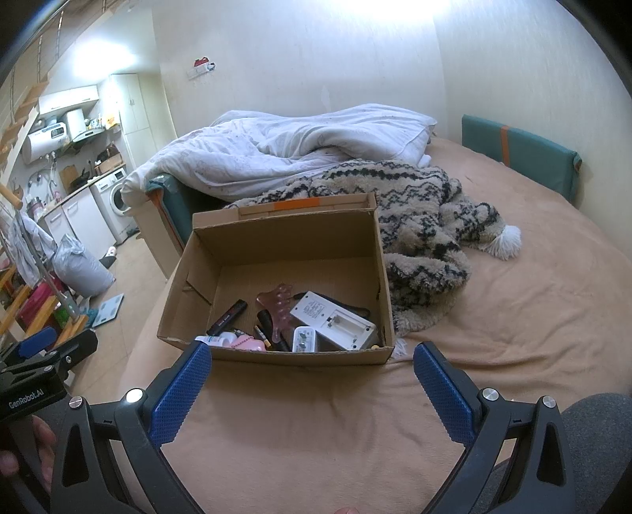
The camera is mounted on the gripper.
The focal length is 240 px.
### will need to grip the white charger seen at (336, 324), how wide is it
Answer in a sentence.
The width across the white charger seen at (336, 324) works out to 0.045 metres.

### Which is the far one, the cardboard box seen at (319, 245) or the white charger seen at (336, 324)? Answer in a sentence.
Of the cardboard box seen at (319, 245) and the white charger seen at (336, 324), the more distant from the viewpoint is the cardboard box.

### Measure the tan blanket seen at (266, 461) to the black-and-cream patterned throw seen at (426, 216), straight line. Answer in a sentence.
A straight line from the tan blanket seen at (266, 461) to the black-and-cream patterned throw seen at (426, 216) would be 0.450 metres long.

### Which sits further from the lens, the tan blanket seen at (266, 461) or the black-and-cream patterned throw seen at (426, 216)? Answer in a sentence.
Between the black-and-cream patterned throw seen at (426, 216) and the tan blanket seen at (266, 461), the greater distance from the camera belongs to the black-and-cream patterned throw.

